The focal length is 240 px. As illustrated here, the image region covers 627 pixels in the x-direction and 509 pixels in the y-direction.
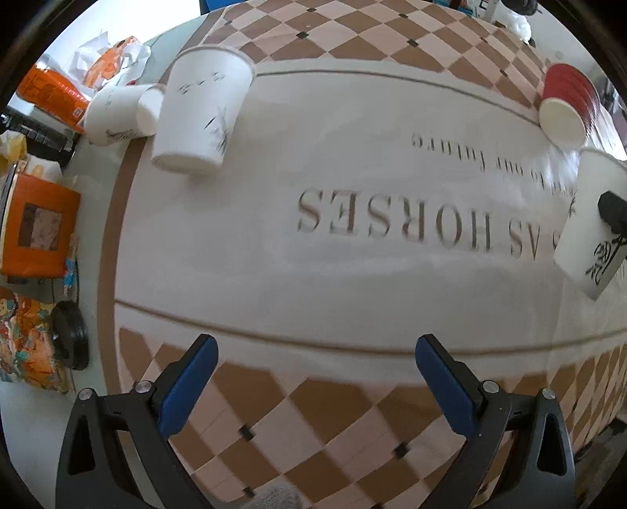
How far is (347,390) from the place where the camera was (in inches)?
5.70

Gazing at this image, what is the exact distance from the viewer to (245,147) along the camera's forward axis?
16.6 centimetres

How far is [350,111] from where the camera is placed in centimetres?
15.9

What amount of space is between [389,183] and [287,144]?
79 mm

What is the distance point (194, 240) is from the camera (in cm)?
16.4

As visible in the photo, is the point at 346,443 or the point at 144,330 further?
the point at 144,330

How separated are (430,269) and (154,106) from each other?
0.911 ft

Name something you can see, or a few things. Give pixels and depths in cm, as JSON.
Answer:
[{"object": "white printed cup", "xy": [204, 110], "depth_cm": 11.9}, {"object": "tablecloth", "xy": [353, 274], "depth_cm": 15.0}]

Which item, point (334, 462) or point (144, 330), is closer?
point (334, 462)

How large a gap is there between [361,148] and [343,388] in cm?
16.7

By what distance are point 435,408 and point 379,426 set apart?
0.141 feet

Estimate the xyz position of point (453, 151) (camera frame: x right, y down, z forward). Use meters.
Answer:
(0.107, -0.088, 0.149)

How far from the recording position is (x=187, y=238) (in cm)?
16.5

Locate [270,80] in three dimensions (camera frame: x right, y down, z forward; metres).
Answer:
(-0.041, -0.169, 0.170)

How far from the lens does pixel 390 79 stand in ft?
0.519

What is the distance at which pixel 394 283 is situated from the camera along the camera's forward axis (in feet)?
0.482

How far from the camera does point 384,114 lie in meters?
0.156
